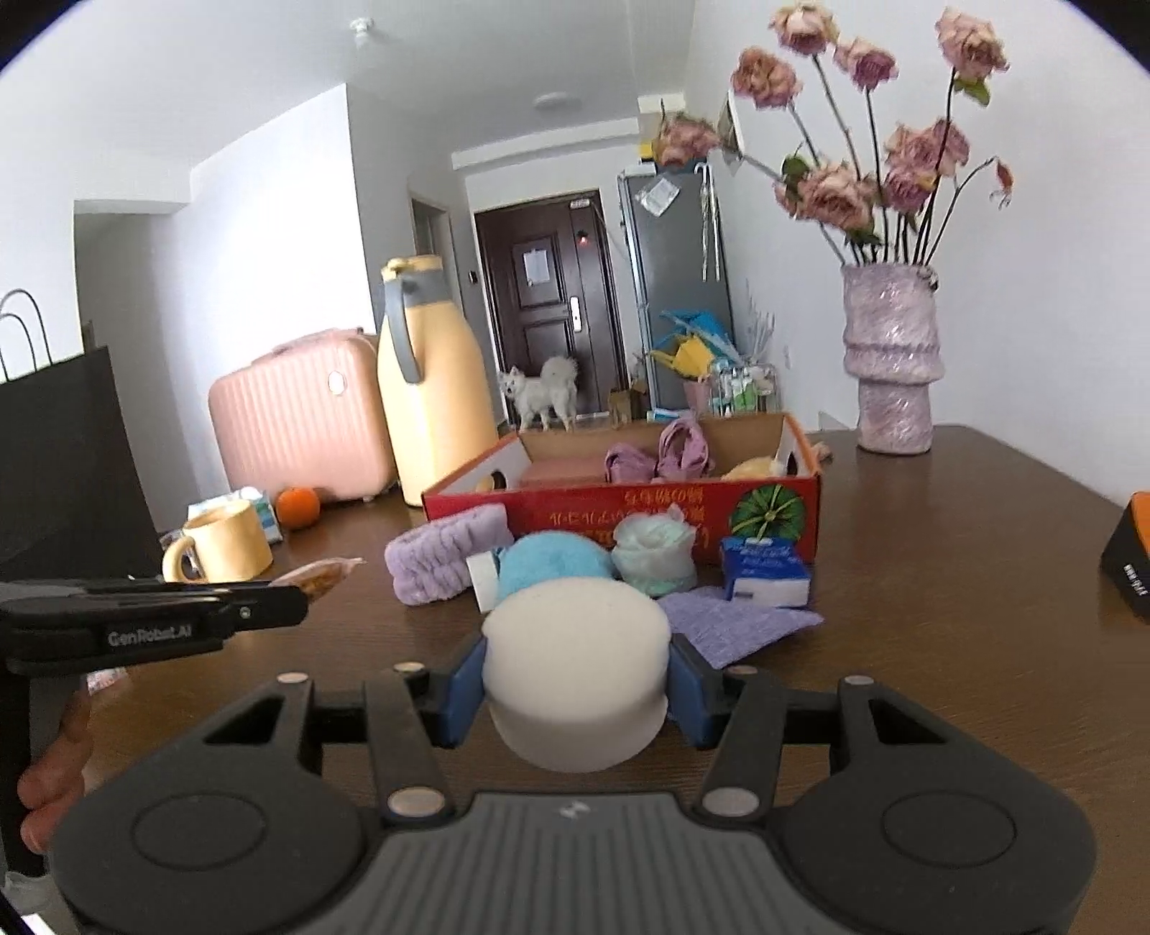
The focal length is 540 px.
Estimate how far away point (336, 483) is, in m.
0.706
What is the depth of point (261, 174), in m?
2.336
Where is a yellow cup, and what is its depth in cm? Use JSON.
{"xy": [225, 540], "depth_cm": 49.0}
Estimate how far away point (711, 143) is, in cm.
43.9
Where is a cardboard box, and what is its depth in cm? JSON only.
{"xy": [784, 501], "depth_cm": 37.0}
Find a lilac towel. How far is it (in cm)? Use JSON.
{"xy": [429, 557], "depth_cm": 39.1}
